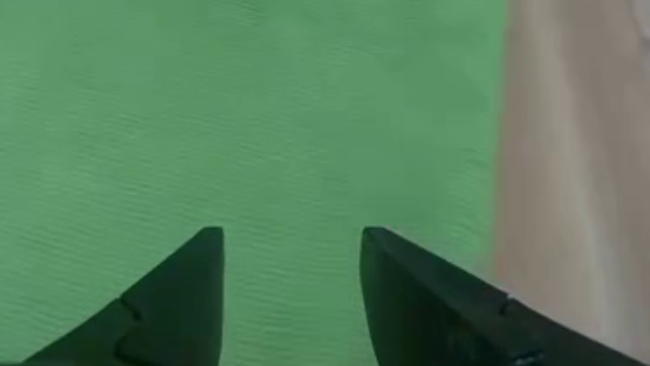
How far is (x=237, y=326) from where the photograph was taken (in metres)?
0.15

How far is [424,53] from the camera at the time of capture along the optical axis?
199 millimetres

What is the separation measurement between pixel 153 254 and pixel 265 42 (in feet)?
0.27

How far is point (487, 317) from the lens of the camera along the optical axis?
0.07m

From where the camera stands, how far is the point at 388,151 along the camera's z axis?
0.18 metres

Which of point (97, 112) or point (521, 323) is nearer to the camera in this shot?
point (521, 323)

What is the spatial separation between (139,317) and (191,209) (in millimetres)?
100

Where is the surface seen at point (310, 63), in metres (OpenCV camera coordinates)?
(-0.005, -0.040, 0.191)

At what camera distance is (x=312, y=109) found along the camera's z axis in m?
0.18

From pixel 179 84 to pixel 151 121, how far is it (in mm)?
16

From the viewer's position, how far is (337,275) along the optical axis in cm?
16.4

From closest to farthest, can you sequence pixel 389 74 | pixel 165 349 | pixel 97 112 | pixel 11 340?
pixel 165 349, pixel 11 340, pixel 97 112, pixel 389 74

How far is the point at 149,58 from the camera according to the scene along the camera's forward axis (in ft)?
0.60

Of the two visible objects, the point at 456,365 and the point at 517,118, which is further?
the point at 517,118

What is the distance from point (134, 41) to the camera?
0.602 feet

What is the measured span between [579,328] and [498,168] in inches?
1.95

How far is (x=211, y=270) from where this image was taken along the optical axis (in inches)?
3.37

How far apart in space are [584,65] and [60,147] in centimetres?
17.7

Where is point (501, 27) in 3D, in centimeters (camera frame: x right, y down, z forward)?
(6.1, -5.5, 20.9)

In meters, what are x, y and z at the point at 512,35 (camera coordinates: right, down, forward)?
(0.065, -0.052, 0.209)

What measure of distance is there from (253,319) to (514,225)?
82 millimetres

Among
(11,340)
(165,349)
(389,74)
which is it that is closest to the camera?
(165,349)

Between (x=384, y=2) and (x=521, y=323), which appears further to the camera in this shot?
(x=384, y=2)
